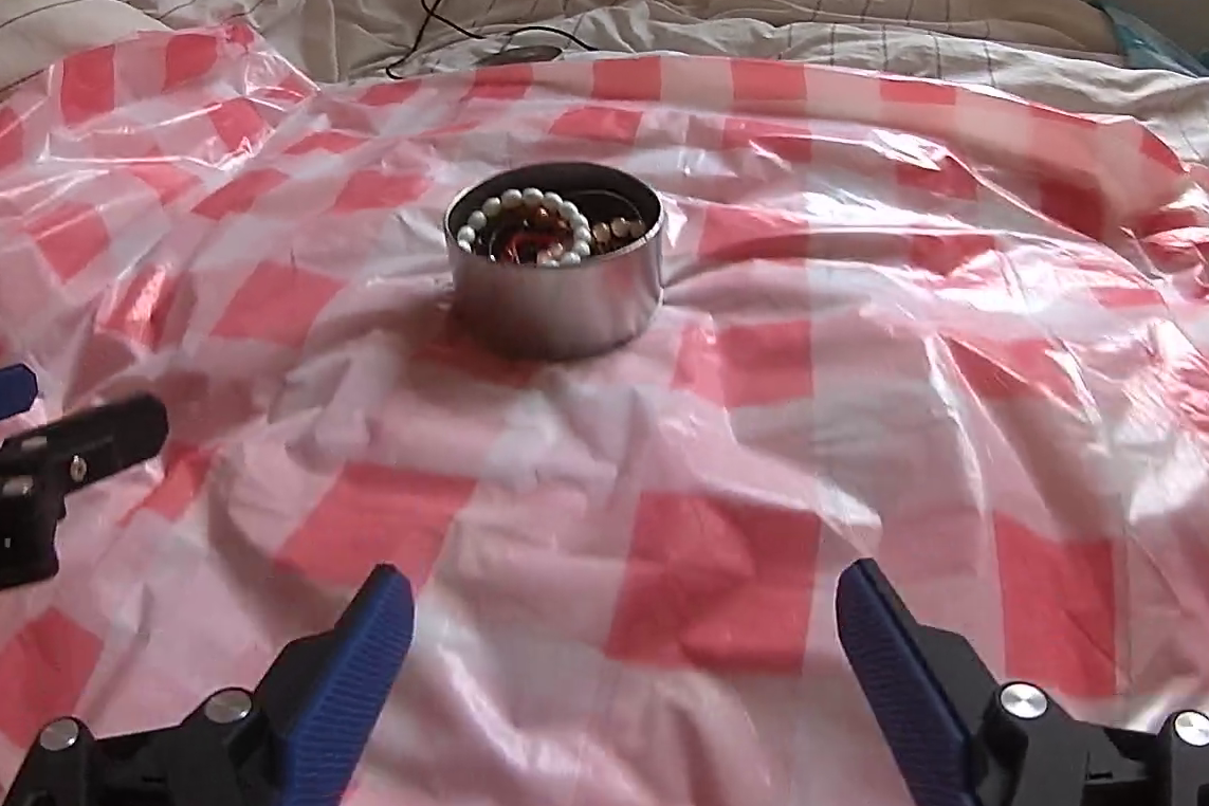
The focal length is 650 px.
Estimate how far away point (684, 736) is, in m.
0.156
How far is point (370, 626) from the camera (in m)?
0.092
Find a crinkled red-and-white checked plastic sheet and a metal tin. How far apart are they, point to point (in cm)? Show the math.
Crinkled red-and-white checked plastic sheet: pixel (1141, 438), depth ≈ 19.4 cm
Metal tin: pixel (596, 305), depth ≈ 26.4 cm
Offset across the image ≈ 21.9 cm
Depth offset = 26.4 − 19.4 = 7.0 cm
Straight-line distance = √(offset across the image² + depth offset²) = √(21.9² + 7.0²) = 23.0 cm
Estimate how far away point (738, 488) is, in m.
0.206
